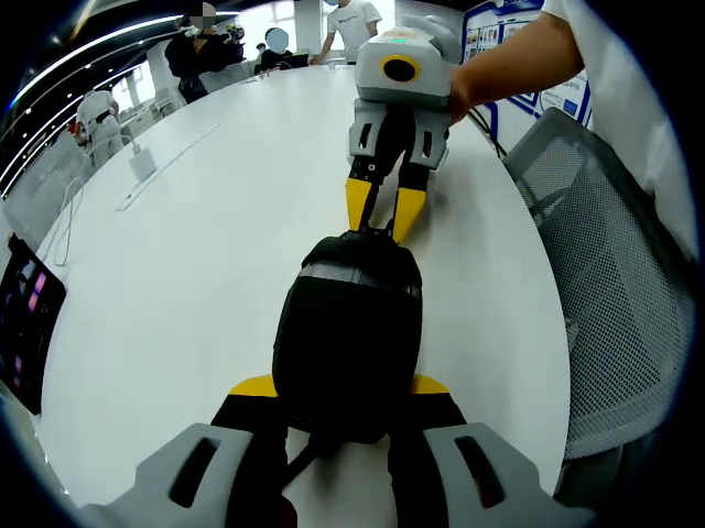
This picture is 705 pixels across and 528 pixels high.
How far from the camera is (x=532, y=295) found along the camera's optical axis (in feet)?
0.516

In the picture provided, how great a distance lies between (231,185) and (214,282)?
137 mm

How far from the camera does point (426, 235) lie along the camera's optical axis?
193 millimetres

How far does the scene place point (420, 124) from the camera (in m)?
0.161

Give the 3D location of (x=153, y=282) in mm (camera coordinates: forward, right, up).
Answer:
(160, -178, -13)

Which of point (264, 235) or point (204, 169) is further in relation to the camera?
point (204, 169)

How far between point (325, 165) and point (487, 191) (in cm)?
20.4

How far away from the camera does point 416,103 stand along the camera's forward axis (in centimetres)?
15.1

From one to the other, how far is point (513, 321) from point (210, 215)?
296mm

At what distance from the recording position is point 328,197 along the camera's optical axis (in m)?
0.222

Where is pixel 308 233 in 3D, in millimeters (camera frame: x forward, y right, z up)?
(192, -31, 28)

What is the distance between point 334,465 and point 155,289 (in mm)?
196

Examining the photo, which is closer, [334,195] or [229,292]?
[229,292]

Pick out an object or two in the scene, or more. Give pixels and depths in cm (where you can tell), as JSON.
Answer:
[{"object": "mesh chair", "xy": [600, 286]}, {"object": "case", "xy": [347, 331], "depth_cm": 6.3}]

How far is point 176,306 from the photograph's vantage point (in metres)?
0.148

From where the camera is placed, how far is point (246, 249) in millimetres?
182

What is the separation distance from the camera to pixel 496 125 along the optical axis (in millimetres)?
2061

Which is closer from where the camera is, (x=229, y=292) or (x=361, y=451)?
(x=361, y=451)
